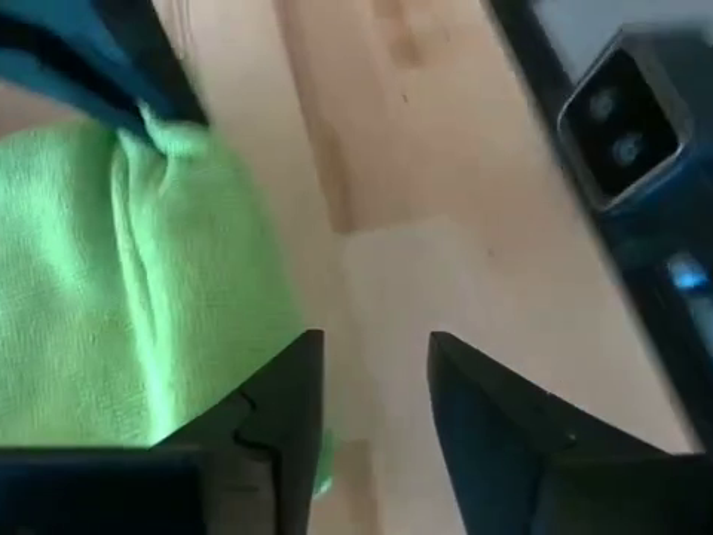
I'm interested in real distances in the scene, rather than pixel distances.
A straight line from pixel [297, 167] to pixel [233, 323] would be 0.076 metres long.
Of the pair pixel [20, 187] and pixel [233, 323], the one farther out is pixel [20, 187].
Measured from the camera, pixel [652, 57] is 0.146 metres away.
Pixel [639, 393] lies at roughly 0.166 metres from the camera.
In this image, the depth of pixel [291, 159] is roughly 0.189 metres.
